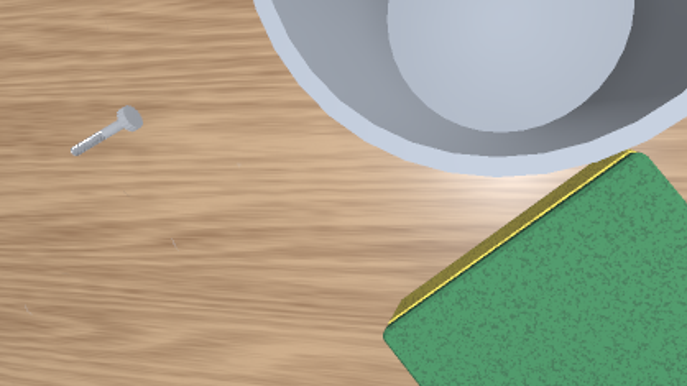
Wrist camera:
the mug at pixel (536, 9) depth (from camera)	6.4 inches.
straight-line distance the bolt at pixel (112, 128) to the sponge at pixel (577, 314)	6.9 inches.
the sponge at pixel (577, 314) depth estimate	5.8 inches.
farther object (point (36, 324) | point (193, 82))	Point (36, 324).
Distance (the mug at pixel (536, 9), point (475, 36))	0.8 inches.
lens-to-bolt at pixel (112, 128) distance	8.3 inches.
